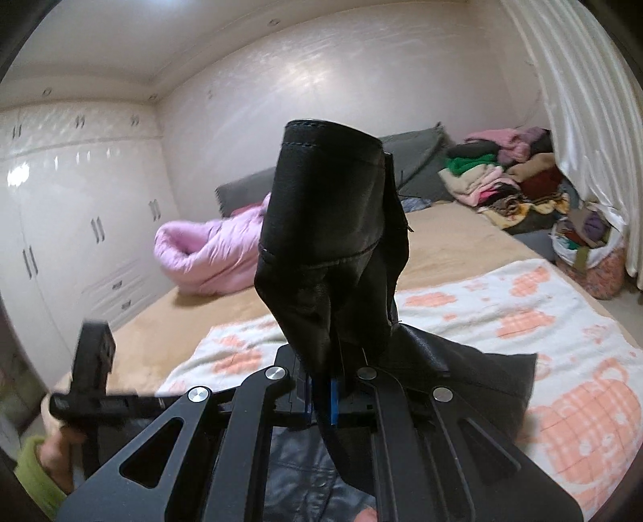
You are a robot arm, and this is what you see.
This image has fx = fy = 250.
> What's the range from the camera to the spot at (150, 361)? Roughly is fine.
Approximately 0.6 metres.
> Give me the depth of the spot at (279, 98). Roughly is fine.
Approximately 1.9 metres.
> How far away does the spot at (121, 281) sit from the point where this was shot? Roughly is fine.
Approximately 1.8 metres.
> How far does the spot at (158, 233) lie from the point of view of this shot? Roughly is fine.
Approximately 1.1 metres.
> The spot at (281, 251) is less than 0.09 metres from camera, true?
Yes.
> Give me the depth of the spot at (248, 66). Roughly is fine.
Approximately 1.8 metres.
> Depth estimate for the spot at (204, 111), please. Roughly is fine.
Approximately 2.1 metres.
